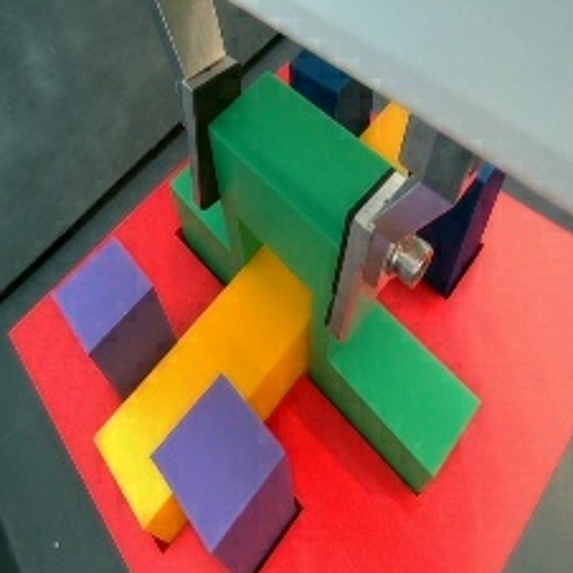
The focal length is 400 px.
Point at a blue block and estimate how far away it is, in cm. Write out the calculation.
Position in the image: (338, 95)
Edges: (293, 60), (368, 117)
Span in the image = √((368 − 293)² + (117 − 60)²) = 94 px
Actual span ≈ 4.5 cm
Distance = focal length × actual span / span in the image = 400 × 4.5 / 94 = 19.1 cm
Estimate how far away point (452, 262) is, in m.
0.175
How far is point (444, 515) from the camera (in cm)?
15.3
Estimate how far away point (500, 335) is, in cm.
17.9
